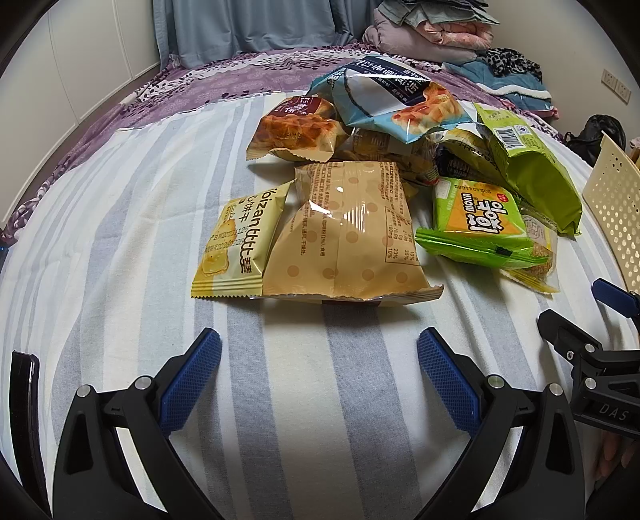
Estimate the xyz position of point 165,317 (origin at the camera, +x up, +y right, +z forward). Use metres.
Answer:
(-0.031, -0.084, 0.115)

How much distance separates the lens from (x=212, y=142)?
22.3cm

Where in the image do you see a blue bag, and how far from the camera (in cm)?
(392, 100), 12.7 cm

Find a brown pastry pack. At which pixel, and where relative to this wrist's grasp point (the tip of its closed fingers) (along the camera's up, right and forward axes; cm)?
(296, 128), offset (11.9, -1.3, 0.9)

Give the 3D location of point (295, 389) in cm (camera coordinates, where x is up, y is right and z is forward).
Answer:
(-5.6, -1.0, 9.7)

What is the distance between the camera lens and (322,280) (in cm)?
10.3

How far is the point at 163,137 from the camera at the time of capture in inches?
10.53

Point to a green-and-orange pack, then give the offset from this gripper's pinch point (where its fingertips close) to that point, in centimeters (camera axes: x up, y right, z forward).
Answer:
(476, 224), offset (5.5, 8.5, -2.0)

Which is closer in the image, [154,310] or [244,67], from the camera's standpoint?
[154,310]

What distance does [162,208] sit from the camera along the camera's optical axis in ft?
0.534

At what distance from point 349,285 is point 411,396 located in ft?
0.193

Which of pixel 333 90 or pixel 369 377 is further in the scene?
pixel 333 90

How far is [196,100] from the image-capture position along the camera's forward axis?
52.2 centimetres

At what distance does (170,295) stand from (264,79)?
73.4cm

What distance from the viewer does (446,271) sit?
0.127 metres

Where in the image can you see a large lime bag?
(532, 168)

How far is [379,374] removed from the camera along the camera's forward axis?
0.100 meters

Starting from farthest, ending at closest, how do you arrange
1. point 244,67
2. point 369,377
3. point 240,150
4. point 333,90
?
point 244,67 → point 240,150 → point 333,90 → point 369,377

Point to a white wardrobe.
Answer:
(80, 72)

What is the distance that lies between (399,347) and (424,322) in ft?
0.061

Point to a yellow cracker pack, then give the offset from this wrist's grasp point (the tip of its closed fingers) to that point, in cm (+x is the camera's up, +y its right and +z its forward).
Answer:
(236,244), offset (4.3, -4.0, -1.3)

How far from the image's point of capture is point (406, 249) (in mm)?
99

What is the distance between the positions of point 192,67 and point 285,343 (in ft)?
4.660
